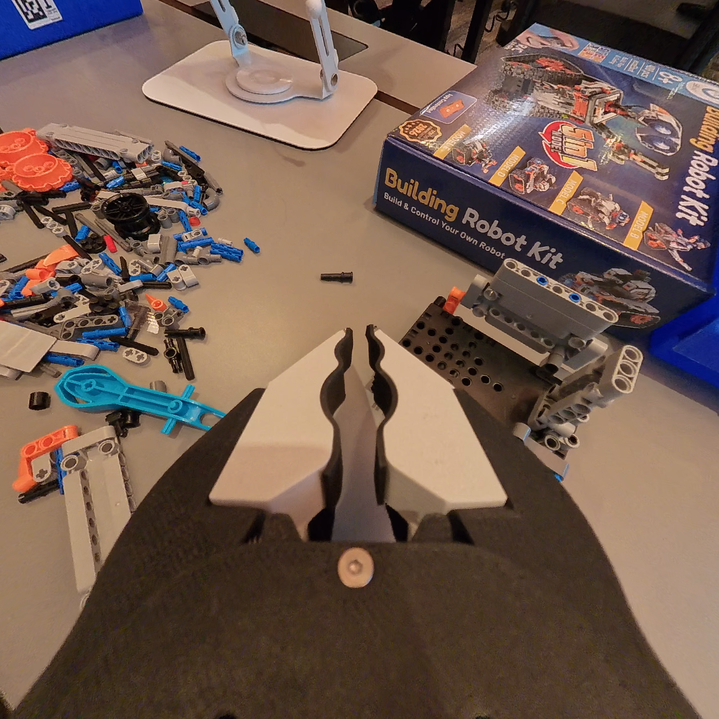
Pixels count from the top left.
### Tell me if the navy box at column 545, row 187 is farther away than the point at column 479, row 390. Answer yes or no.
yes

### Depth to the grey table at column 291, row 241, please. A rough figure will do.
Maybe 244 mm.

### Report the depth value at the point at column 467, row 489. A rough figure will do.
Depth: 66 mm.

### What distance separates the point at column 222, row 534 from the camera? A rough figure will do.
Somewhere near 57 mm.

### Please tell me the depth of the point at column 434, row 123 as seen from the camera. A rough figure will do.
The depth is 225 mm.

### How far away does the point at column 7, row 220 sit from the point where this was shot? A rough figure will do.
It's about 232 mm away.

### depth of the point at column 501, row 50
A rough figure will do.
Maybe 298 mm.

